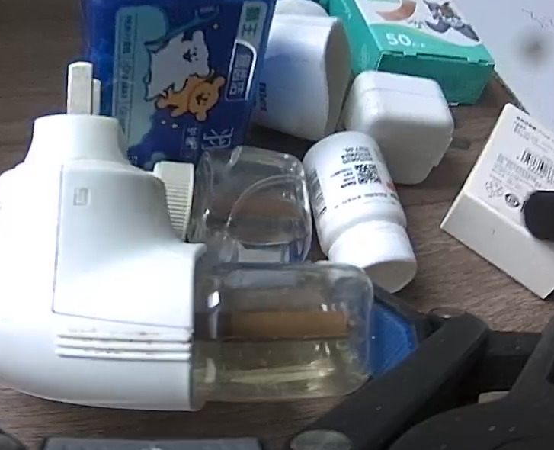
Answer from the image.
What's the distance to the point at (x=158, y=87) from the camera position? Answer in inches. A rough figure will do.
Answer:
7 in
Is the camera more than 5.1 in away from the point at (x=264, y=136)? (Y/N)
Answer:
Y
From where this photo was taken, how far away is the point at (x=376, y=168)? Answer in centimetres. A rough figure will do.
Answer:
20 cm
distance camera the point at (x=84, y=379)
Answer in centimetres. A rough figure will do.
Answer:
10 cm
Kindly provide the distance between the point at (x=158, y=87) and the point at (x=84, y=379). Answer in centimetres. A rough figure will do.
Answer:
10 cm
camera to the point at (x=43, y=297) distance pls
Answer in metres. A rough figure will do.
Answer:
0.10 m
